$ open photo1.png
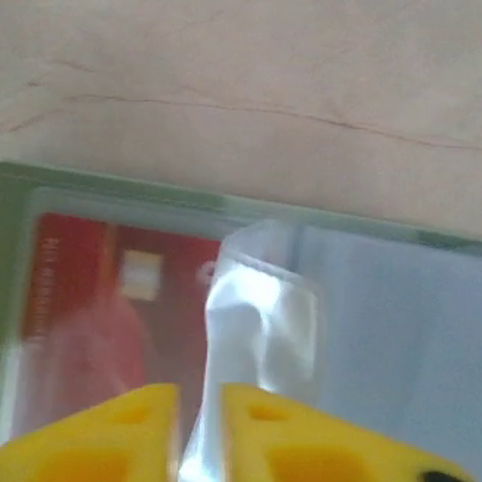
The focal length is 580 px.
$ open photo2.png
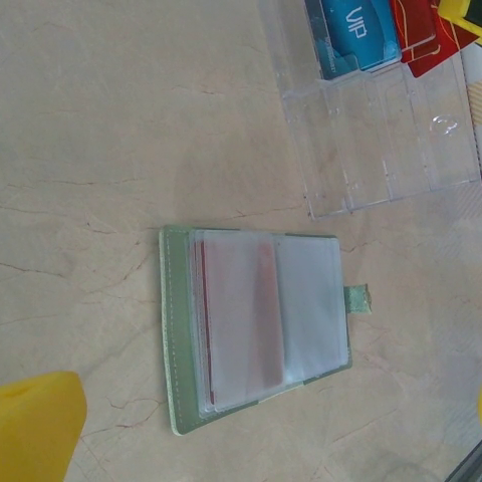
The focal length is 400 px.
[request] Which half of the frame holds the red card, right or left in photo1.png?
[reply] Left.
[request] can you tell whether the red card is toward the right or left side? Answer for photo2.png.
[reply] Right.
